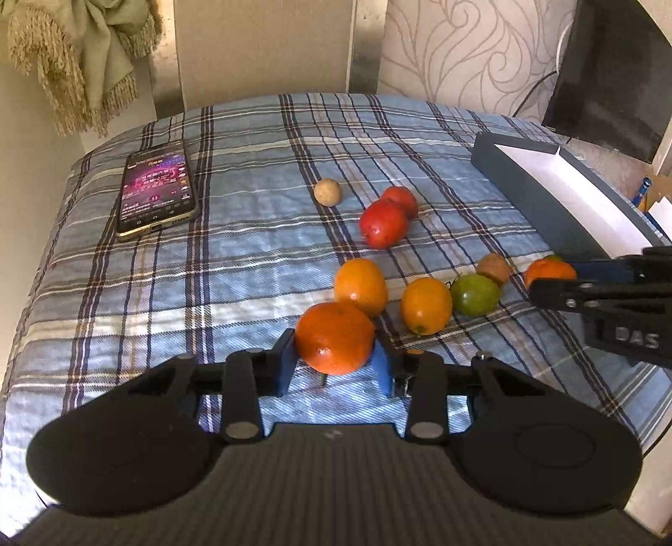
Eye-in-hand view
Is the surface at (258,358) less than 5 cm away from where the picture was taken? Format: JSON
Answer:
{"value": false}
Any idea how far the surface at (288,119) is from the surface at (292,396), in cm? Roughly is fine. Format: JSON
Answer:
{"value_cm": 34}
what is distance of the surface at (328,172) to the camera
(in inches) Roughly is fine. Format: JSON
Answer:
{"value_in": 12}
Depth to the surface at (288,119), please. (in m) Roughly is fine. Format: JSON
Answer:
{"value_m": 0.37}
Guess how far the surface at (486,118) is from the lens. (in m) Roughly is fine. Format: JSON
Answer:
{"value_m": 0.47}
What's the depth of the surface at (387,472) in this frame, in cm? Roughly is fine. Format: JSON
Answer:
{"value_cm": 5}
